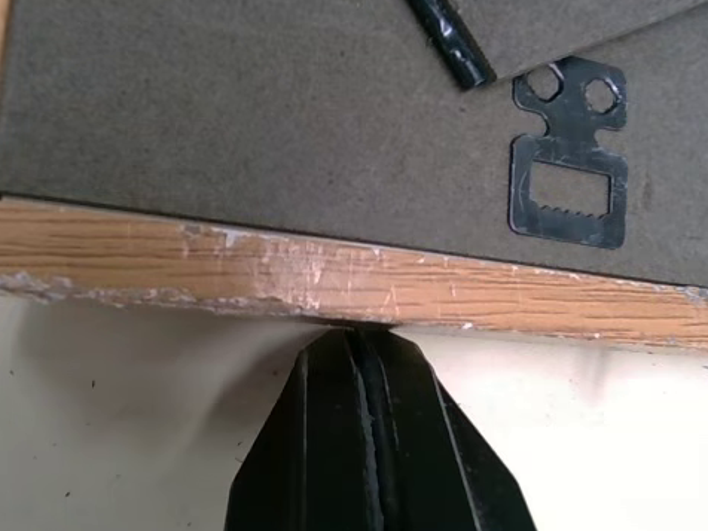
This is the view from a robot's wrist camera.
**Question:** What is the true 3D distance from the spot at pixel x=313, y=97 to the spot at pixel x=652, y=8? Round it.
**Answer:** That's roughly 7 cm.

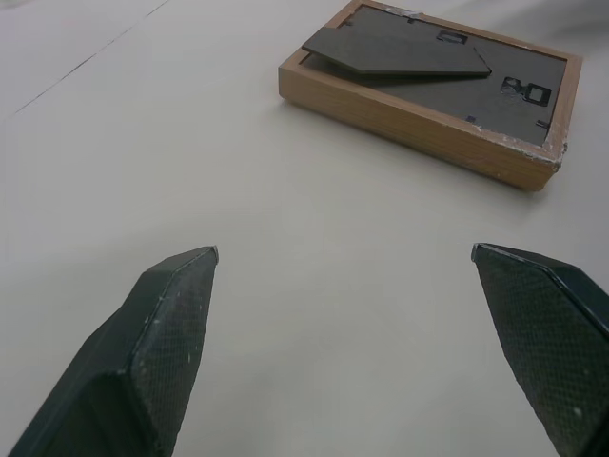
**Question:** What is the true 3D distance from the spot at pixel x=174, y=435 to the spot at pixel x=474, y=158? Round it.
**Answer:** That's roughly 21 cm.

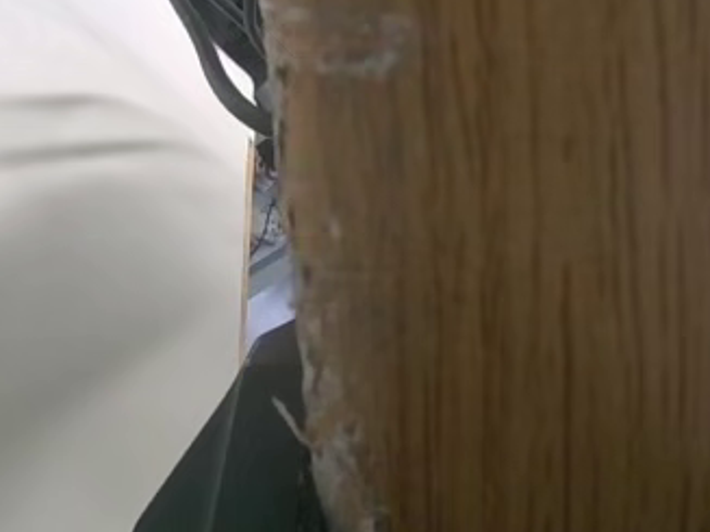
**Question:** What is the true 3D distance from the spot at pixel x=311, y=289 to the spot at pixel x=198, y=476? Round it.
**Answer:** That's roughly 2 cm.

